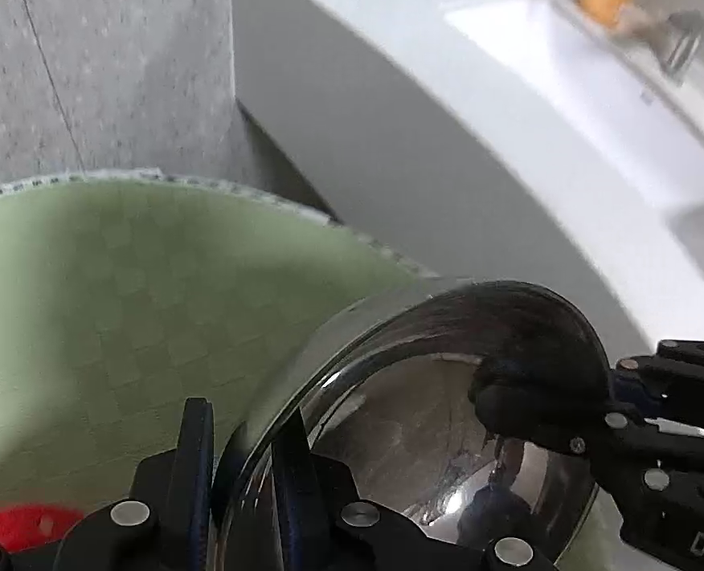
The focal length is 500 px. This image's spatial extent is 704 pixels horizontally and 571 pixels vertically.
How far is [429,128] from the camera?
491 mm

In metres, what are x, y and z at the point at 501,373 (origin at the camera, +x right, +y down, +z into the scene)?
(0.048, 0.028, 0.156)

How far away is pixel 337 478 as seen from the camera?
0.296 feet

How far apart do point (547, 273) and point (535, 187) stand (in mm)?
80

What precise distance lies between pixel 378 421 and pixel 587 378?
67mm

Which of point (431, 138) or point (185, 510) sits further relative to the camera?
point (431, 138)

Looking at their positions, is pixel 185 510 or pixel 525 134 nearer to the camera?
pixel 185 510

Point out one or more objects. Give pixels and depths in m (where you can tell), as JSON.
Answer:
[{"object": "white counter", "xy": [399, 3]}, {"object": "shiny steel bowl", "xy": [423, 452], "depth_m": 0.156}, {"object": "sink", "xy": [608, 106]}, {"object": "red rack", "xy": [30, 532]}, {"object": "round green table", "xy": [45, 340]}]

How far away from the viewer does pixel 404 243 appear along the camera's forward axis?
649 mm

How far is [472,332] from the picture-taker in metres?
0.149

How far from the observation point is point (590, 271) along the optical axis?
385 mm

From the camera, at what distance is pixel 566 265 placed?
1.337 ft

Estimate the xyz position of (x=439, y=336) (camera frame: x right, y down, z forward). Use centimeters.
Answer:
(2.6, 1.5, 14.7)

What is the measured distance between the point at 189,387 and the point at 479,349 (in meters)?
0.133

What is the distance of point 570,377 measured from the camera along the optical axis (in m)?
0.147

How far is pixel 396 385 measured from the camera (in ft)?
0.494

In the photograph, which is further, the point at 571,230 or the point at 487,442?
the point at 571,230

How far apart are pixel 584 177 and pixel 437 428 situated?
1.136 ft
